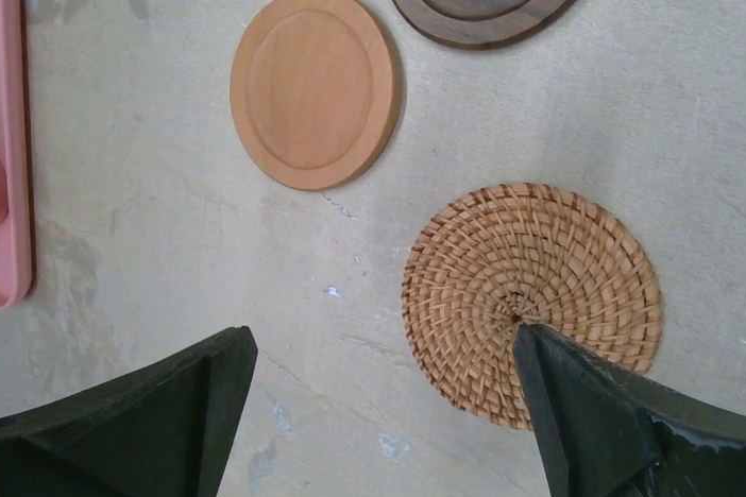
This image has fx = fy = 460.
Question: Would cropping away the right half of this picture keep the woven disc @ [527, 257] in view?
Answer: no

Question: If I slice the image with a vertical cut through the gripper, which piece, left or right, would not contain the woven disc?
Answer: left

